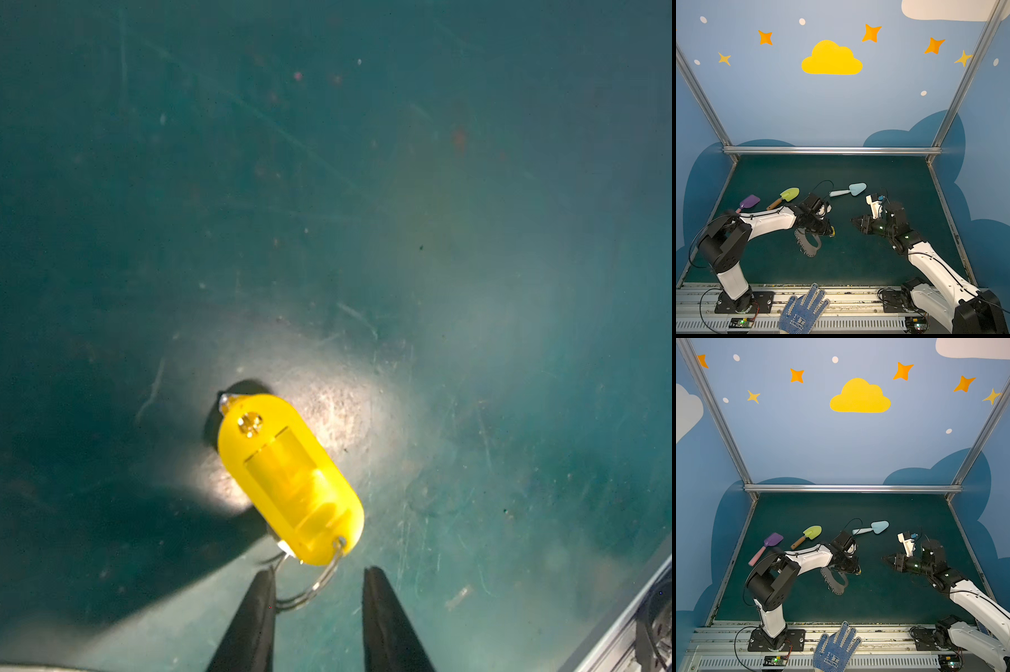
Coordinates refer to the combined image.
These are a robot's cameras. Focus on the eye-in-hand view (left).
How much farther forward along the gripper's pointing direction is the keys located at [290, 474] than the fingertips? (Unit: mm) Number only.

11

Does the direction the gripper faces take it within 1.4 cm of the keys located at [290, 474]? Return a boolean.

false

